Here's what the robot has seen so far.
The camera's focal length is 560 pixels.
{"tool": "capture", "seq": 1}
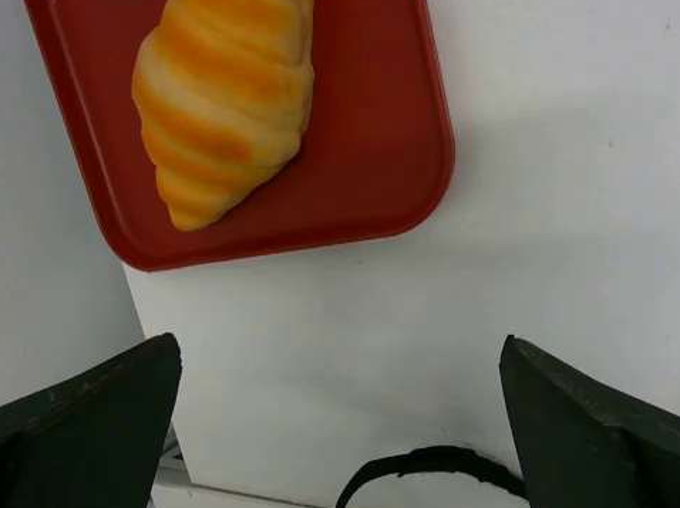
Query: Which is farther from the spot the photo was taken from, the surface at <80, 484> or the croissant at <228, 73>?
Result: the croissant at <228, 73>
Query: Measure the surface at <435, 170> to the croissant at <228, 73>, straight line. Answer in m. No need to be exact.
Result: 0.09 metres
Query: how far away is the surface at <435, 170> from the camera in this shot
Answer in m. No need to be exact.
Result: 0.23 metres
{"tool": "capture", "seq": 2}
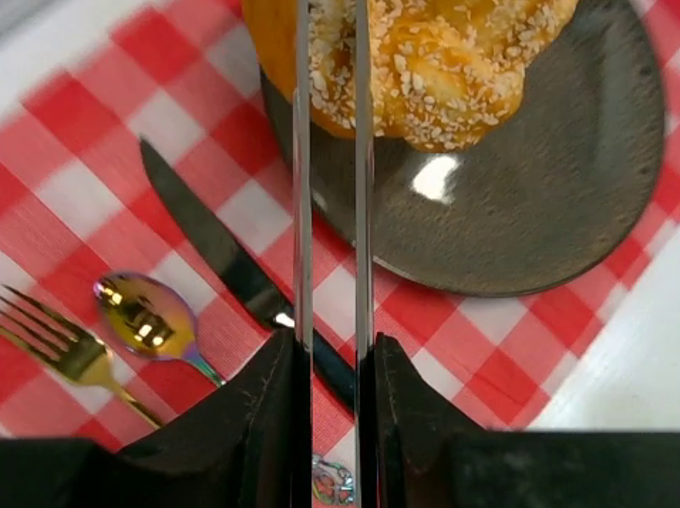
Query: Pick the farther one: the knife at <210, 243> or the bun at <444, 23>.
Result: the knife
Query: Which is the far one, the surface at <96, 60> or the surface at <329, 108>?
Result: the surface at <96, 60>
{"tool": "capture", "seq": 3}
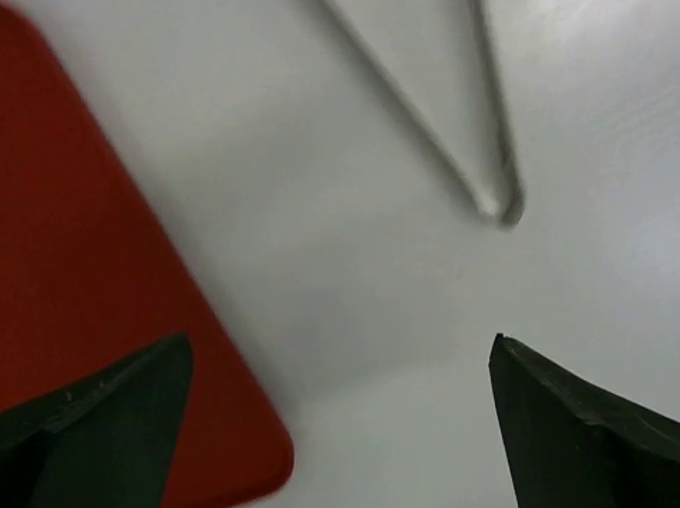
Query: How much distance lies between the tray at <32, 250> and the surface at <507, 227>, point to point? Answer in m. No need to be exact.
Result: 0.26 metres
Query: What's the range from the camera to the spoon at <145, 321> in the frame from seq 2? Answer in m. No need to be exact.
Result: 0.26 metres
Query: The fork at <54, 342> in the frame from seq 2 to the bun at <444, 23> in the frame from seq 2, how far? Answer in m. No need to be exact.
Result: 0.23 metres
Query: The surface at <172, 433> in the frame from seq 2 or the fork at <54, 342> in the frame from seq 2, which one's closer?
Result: the surface at <172, 433> in the frame from seq 2
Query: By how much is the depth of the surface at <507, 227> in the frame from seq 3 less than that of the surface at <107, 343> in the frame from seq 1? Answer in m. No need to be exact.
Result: 0.15 metres
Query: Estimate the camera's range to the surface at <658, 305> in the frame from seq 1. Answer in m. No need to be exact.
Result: 0.20 metres
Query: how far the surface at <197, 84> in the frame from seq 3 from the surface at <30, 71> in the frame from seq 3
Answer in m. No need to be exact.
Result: 0.09 metres
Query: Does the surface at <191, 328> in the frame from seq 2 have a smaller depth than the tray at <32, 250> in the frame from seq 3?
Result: yep
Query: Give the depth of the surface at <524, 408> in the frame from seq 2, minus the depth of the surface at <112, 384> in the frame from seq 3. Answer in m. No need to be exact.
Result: 0.20 metres
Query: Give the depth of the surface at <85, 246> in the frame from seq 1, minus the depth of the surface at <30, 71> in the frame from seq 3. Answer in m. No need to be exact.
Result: 0.13 metres
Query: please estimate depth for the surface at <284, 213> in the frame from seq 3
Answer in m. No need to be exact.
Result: 0.29 metres
